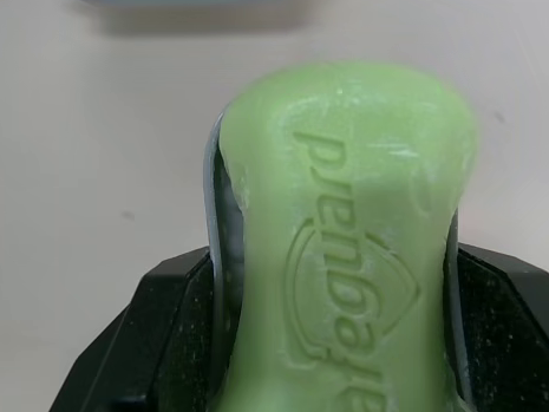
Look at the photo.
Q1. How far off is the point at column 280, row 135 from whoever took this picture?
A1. approximately 8.1 centimetres

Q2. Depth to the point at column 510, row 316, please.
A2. approximately 6.8 centimetres

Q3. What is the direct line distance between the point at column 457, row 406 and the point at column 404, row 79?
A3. approximately 5.9 centimetres

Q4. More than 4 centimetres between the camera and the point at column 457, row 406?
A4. yes

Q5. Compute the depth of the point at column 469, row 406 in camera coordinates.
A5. approximately 7.8 centimetres

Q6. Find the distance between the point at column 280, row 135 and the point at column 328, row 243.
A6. approximately 2.1 centimetres

